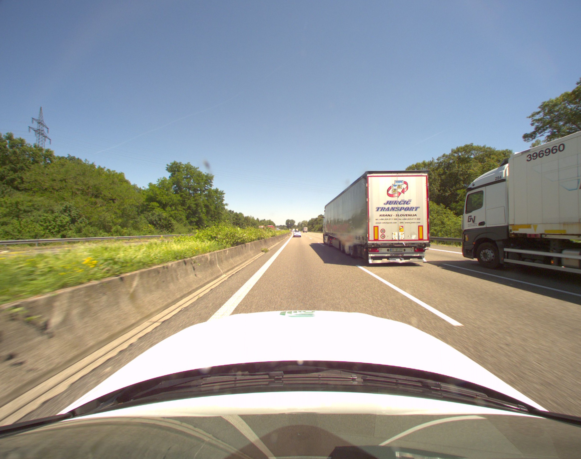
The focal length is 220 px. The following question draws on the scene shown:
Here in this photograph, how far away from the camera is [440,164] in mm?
7799

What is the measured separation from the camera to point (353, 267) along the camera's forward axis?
8576mm

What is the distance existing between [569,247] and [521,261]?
3.67ft

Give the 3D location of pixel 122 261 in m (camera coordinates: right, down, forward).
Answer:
(-3.20, 0.61, 4.03)

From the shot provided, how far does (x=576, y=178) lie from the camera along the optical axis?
553cm

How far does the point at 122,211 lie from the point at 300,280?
38.8 metres

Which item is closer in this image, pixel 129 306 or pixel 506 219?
pixel 129 306

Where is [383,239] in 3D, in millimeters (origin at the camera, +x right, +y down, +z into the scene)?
(3151, 382, 7714)

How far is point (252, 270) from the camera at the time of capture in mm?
8381

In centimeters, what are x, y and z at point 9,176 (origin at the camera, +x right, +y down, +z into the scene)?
(-5887, -1061, 4488)

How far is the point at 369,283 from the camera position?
6.14 m

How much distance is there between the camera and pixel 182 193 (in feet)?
178

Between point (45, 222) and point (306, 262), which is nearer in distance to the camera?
point (306, 262)

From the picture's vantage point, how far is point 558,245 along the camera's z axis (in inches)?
253

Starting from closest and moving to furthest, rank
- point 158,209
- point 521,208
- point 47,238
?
point 521,208, point 47,238, point 158,209

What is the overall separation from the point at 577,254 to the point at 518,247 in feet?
4.90

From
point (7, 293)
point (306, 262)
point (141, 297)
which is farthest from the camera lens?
point (306, 262)

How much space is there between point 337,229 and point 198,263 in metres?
11.5

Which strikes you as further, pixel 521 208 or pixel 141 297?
pixel 521 208

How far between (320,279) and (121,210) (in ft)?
141

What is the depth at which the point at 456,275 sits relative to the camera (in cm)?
702

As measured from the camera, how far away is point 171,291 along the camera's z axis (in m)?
4.64

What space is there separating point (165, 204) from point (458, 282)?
62.2 meters
